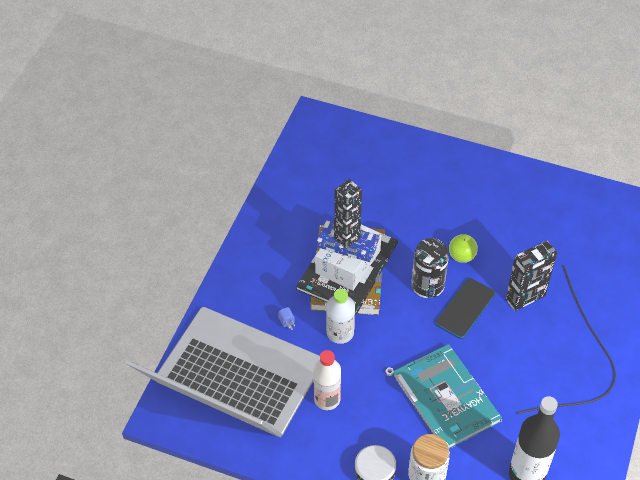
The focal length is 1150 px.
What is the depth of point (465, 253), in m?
2.662
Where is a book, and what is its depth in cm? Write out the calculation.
Pixel: (447, 396)
Edges: (421, 357), (473, 435)
Span in the image = sqrt((473 - 421)**2 + (435 - 357)**2) = 94 px
True span ~ 21.1 cm
Depth = focal length * true span / span in the image = 1150 * 21.1 / 94 = 258.1 cm
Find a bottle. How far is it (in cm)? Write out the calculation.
Pixel: (327, 381)
Edges: (314, 380), (340, 380)
Span in the image = 340 - 314 = 26 px
True span ~ 5.4 cm
Depth = focal length * true span / span in the image = 1150 * 5.4 / 26 = 238.8 cm
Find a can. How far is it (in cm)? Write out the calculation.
Pixel: (375, 464)
Edges: (355, 462), (395, 462)
Span in the image = 395 - 355 = 40 px
True span ~ 8.2 cm
Depth = focal length * true span / span in the image = 1150 * 8.2 / 40 = 235.8 cm
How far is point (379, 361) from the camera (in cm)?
254.7
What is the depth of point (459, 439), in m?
2.411
